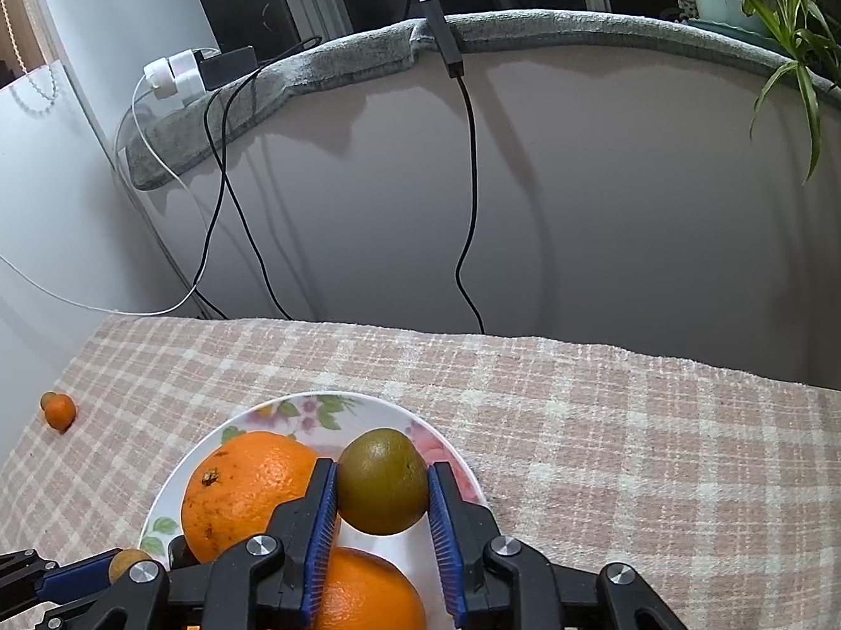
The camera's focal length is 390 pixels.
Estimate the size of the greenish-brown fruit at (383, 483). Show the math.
Physical span ≈ 3.3 cm
Opposite edges: (383, 428), (383, 535)
Apparent span = 535 − 428 = 107 px
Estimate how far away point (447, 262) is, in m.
0.38
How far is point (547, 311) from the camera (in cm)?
37.7
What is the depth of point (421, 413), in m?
0.22
